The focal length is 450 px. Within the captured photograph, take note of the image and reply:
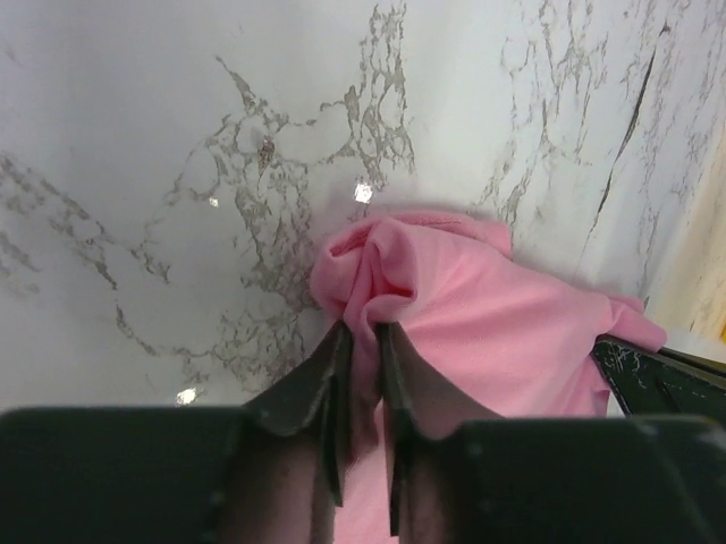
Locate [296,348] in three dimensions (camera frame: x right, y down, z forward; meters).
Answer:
(-0.024, 0.024, 0.146)

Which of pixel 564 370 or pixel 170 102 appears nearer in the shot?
pixel 170 102

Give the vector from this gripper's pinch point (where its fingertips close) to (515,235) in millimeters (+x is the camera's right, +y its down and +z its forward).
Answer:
(65, -35, 44)

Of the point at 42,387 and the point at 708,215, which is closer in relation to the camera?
the point at 42,387

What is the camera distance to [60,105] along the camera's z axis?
89mm

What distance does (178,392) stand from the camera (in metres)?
0.13

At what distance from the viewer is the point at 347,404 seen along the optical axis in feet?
0.34

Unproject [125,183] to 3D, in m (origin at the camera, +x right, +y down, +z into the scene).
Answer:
(-0.056, -0.021, 0.101)

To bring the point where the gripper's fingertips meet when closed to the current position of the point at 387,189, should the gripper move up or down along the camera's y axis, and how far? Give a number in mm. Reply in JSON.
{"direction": "up", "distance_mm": 46}

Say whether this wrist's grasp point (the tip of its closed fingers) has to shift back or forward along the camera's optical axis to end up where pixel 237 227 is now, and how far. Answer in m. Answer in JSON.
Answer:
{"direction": "back", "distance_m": 0.029}

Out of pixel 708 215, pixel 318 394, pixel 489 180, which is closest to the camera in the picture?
pixel 318 394

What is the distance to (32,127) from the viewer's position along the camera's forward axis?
8.8cm

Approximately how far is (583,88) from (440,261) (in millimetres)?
108

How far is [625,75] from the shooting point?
7.90 inches

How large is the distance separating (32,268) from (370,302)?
0.272 feet

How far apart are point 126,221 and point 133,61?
0.115 feet

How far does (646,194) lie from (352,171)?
0.663ft

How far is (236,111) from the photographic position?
109 mm

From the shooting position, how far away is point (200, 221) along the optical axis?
0.11m

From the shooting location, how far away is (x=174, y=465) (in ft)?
0.11

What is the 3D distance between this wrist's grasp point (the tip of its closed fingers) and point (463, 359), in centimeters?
4.7

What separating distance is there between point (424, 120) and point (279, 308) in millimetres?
76

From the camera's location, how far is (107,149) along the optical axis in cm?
9.6

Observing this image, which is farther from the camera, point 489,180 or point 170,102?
point 489,180

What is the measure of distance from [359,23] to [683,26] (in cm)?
19.0

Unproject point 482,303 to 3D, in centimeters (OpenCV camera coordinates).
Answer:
(4.3, 1.1, 17.0)

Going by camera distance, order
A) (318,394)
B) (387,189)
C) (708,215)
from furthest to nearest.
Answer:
(708,215)
(387,189)
(318,394)
